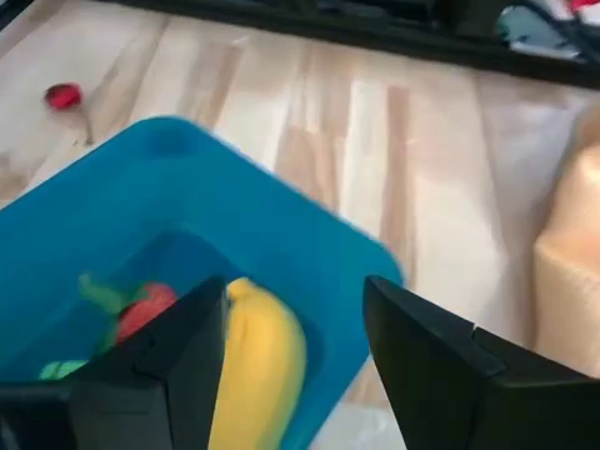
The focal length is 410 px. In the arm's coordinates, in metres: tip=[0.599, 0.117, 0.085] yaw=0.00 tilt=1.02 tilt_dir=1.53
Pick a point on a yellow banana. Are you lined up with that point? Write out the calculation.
Yellow banana: at (263, 356)
Spot straight below the gripper: (285, 364)
Error right in the picture ≈ -0.009 m
Error up in the picture ≈ 0.002 m
Picture right, in the arm's axes = (cos(yaw), sin(yaw)) = (cos(0.00), sin(0.00)) = (1.000, 0.000)
Picture up, in the arm's axes = (-sin(yaw), cos(yaw)) = (0.000, 1.000)
Move = error right * picture right + error up * picture up = -0.009 * (1.000, 0.000) + 0.002 * (0.000, 1.000) = (-0.009, 0.002) m
Target = tip + move = (0.599, 0.117) + (-0.009, 0.002) = (0.590, 0.119) m
Distance to move = sqrt((-0.009)^2 + 0.002^2) = 0.009 m
Lined up (within 0.02 m)? 0.009 < 0.02, so yes
